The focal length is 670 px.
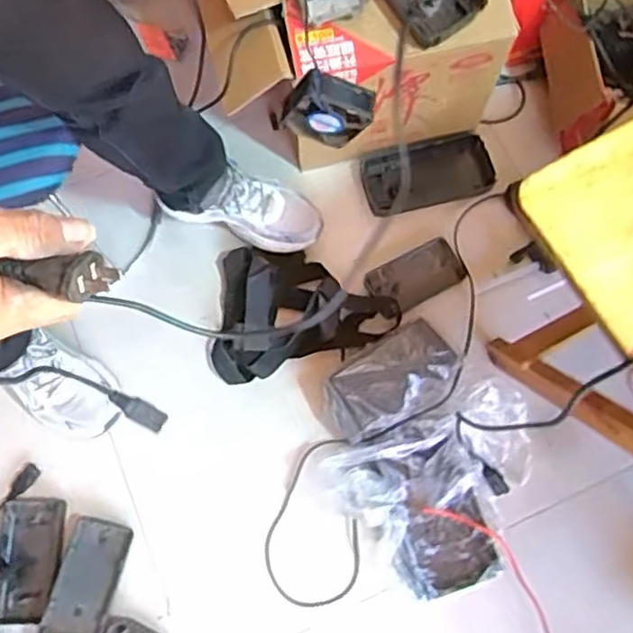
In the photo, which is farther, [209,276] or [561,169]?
[209,276]

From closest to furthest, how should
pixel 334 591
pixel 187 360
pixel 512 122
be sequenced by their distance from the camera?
1. pixel 334 591
2. pixel 187 360
3. pixel 512 122

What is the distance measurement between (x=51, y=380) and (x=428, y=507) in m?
0.559

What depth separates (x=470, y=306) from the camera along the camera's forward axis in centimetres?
104.2

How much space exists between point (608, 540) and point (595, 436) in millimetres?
145

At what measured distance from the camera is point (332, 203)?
3.679 ft

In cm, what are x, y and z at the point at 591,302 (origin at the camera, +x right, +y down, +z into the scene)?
(21.2, -1.2, 52.4)

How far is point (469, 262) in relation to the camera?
1090 mm

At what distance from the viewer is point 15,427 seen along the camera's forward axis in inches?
39.80

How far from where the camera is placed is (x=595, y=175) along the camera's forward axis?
56.2 cm

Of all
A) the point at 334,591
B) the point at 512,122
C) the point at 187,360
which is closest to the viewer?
the point at 334,591

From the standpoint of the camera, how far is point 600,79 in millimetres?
977

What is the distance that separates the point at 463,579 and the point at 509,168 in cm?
64.4

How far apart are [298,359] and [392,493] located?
0.245 metres

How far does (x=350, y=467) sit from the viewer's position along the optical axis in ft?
3.065

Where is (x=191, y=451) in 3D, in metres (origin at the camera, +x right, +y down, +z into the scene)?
(-0.190, 0.203, 1.030)

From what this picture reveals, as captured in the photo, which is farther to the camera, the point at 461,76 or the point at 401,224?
the point at 401,224

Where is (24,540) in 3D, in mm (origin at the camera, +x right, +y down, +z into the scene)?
(-416, 317, 969)

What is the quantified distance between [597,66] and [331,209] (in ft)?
1.497

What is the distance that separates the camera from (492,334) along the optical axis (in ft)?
3.484

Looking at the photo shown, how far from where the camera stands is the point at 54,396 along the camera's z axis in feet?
3.164

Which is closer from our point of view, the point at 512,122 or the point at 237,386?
the point at 237,386

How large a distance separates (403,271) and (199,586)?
55.3 centimetres
